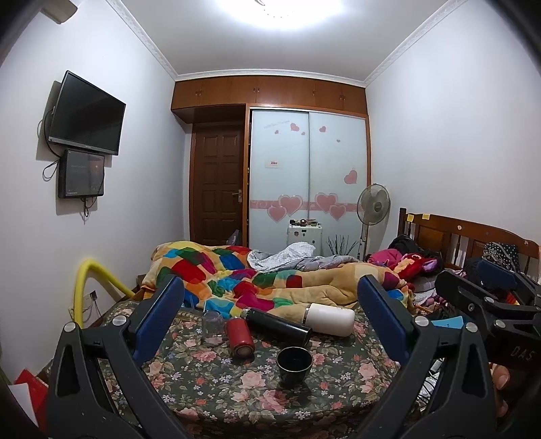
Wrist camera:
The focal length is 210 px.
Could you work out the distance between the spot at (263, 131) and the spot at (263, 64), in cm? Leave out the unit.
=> 89.3
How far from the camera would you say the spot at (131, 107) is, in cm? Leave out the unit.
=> 137.4
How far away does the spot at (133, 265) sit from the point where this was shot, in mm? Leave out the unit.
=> 1622
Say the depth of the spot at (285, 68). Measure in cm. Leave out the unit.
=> 212.8
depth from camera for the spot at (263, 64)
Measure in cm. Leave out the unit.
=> 203.0
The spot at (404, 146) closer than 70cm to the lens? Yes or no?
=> No.
